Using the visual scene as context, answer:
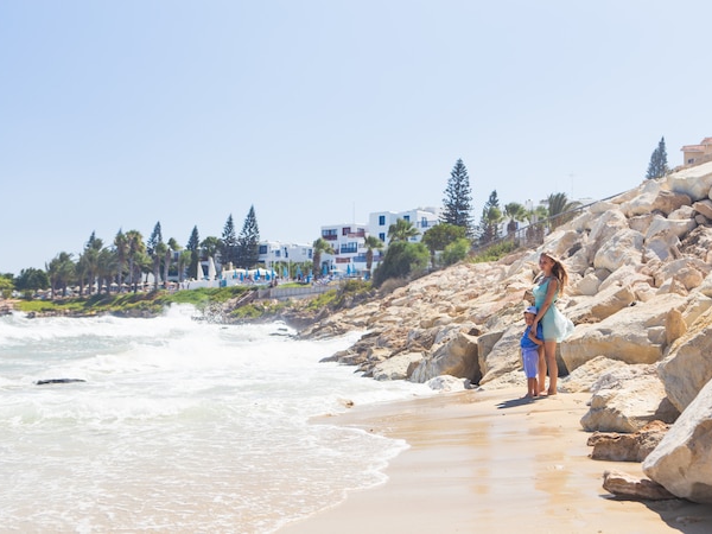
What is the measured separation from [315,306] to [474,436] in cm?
5101

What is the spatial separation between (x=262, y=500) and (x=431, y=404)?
455cm

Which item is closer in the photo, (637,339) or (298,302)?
(637,339)

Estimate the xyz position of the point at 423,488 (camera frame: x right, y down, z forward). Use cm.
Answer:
(39, 130, 415)

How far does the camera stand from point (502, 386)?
28.9 ft

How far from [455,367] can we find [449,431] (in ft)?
15.6

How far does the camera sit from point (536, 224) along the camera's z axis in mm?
32250

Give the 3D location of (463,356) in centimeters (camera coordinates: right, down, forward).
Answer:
(167, 139, 1096)

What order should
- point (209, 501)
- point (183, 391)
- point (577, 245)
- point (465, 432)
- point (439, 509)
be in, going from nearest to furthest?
point (439, 509) → point (209, 501) → point (465, 432) → point (183, 391) → point (577, 245)

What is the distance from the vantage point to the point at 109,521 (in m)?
3.96

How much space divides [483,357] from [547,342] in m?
3.26

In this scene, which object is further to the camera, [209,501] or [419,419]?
[419,419]

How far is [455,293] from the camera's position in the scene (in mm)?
24953

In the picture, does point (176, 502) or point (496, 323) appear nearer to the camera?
point (176, 502)

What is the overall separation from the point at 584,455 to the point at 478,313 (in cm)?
1034

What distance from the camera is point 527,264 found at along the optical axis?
20.1 meters

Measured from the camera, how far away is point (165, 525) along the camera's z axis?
12.6ft

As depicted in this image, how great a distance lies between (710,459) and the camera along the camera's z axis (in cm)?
270

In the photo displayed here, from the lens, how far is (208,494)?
4.47 meters

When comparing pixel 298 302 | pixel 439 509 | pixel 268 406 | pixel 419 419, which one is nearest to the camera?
pixel 439 509

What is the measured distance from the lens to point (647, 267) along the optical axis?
38.5 feet

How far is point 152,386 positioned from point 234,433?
610 cm

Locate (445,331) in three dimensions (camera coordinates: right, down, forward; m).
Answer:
(1.77, 1.28, 13.96)
